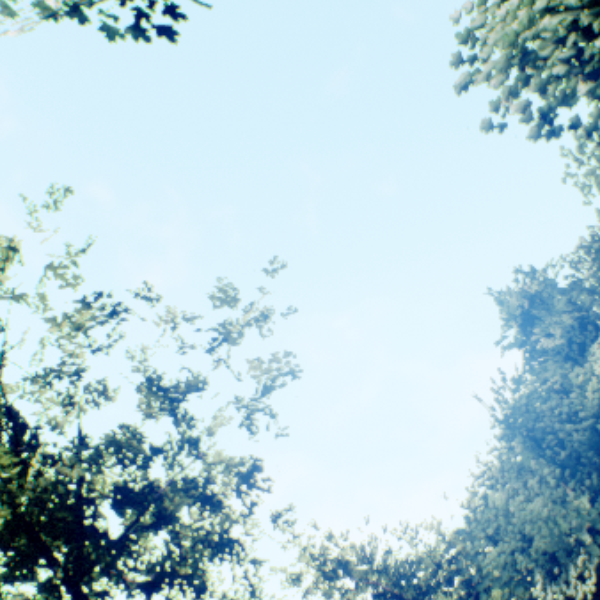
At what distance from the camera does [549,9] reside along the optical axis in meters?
7.83

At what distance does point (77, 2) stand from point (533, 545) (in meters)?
24.5

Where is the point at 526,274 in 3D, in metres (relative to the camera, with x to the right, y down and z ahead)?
(12.75, -1.37, 30.27)

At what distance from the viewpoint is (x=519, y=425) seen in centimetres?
2017

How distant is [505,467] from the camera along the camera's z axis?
1104 inches

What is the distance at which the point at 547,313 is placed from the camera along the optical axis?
2544 cm

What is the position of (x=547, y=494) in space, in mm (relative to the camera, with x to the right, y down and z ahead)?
(11688, 9222, 24410)

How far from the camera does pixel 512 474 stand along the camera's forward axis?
2856 cm

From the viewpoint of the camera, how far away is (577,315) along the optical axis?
2477 cm

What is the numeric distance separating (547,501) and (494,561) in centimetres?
400

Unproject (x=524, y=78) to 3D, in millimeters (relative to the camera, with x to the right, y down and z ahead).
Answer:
(3719, -3574, 9142)

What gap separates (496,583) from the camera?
28255 mm

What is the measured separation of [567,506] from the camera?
23.6m

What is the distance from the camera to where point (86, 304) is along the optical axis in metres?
19.4
